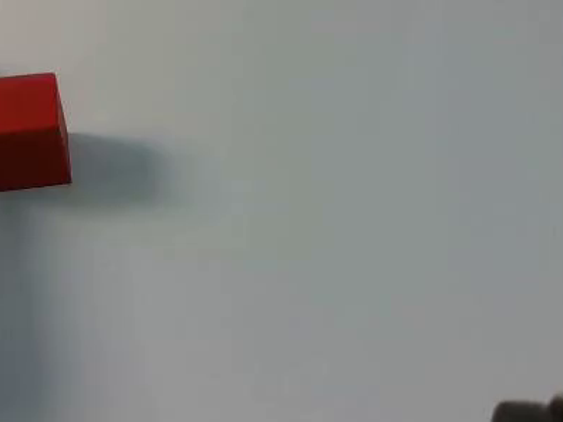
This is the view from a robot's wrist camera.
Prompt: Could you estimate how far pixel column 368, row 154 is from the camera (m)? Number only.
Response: 0.551

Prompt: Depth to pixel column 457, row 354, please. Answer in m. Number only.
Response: 0.453

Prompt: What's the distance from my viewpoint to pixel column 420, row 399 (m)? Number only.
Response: 0.434

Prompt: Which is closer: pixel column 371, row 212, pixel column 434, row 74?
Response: pixel column 371, row 212

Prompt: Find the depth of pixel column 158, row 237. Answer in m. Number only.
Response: 0.496

